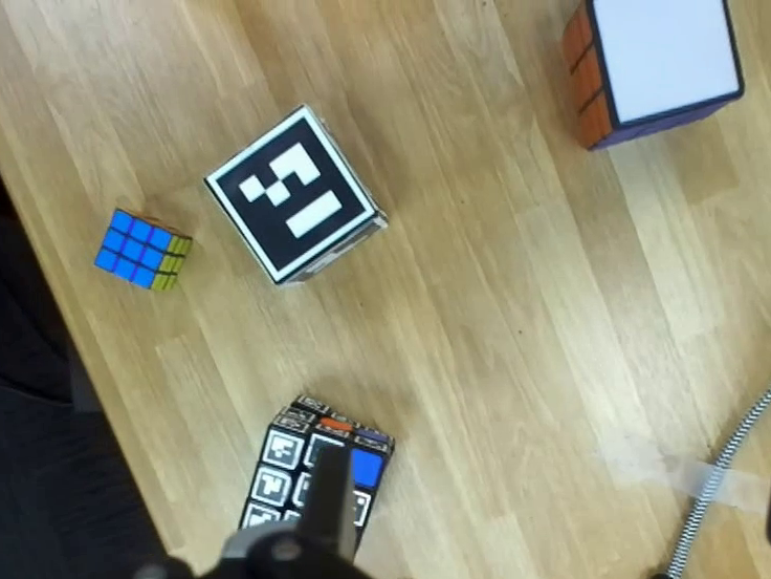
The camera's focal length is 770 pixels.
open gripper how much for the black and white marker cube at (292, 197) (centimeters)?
5.5

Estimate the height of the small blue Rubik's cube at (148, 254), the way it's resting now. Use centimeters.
2.9

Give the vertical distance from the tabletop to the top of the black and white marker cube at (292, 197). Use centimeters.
5.4

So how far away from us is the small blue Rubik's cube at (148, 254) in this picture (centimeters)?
36.0

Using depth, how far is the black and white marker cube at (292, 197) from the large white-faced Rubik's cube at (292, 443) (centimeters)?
10.6

